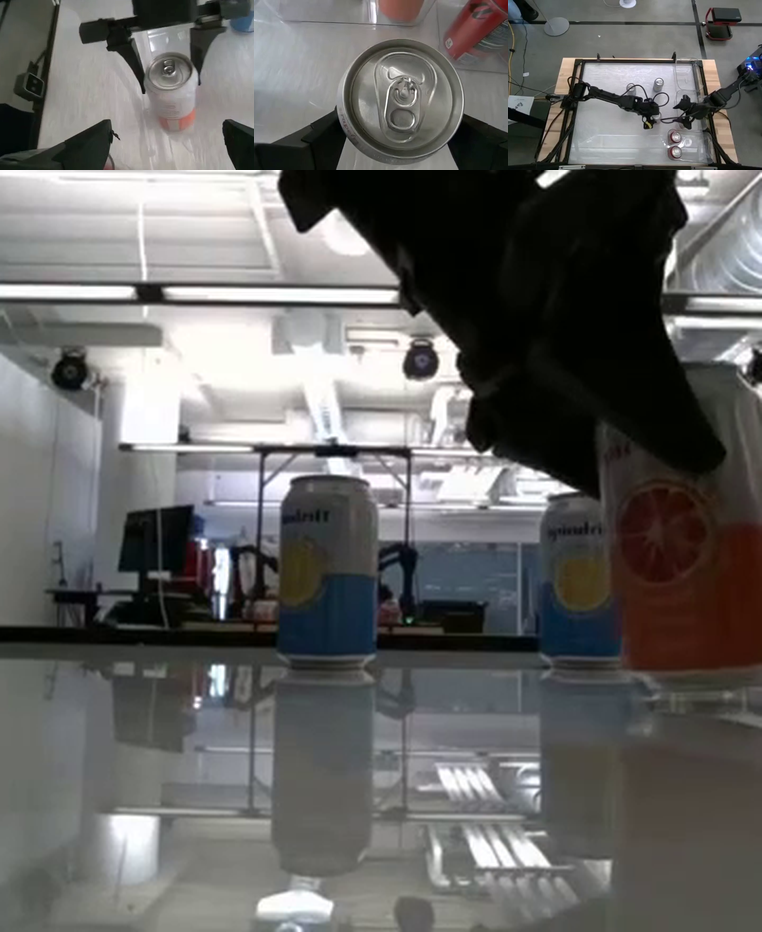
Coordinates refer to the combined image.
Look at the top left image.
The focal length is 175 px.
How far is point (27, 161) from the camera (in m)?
0.059
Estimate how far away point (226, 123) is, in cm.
10.3
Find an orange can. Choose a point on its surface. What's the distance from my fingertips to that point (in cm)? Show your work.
Where the fingertips would meet: at (167, 126), depth ≈ 10.9 cm
Orange can: at (171, 91), depth ≈ 20.0 cm
Forward = object depth - fingertip depth = 20.0 - 10.9 = 9.1 cm
Right of the fingertips ≈ 1.3 cm
Down from the fingertips ≈ -2.5 cm
Straight-line distance = √(forward² + right² + down²) = √(9.1² + 1.3² + (-2.5)²) = 9.5 cm
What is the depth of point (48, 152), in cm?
6.6
